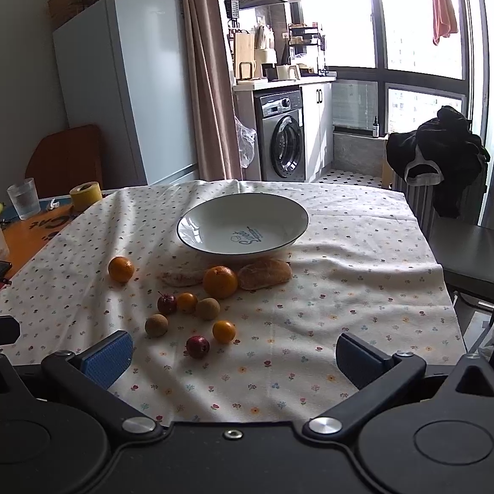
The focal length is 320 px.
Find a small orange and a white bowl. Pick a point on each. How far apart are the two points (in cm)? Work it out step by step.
Small orange: pixel (220, 281), depth ≈ 39.0 cm
White bowl: pixel (236, 227), depth ≈ 54.4 cm
Gap in the image plane ≈ 8.3 cm
Depth gap = 54.4 − 39.0 = 15.4 cm
Distance = √(gap in the image plane² + depth gap²) = √(8.3² + 15.4²) = 17.5 cm
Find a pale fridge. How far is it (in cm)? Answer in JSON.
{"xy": [121, 52], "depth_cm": 95.8}
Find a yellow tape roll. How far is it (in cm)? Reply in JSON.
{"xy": [85, 195], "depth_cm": 71.4}
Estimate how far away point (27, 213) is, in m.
0.76
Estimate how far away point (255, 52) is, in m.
1.93
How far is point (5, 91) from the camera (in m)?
1.02
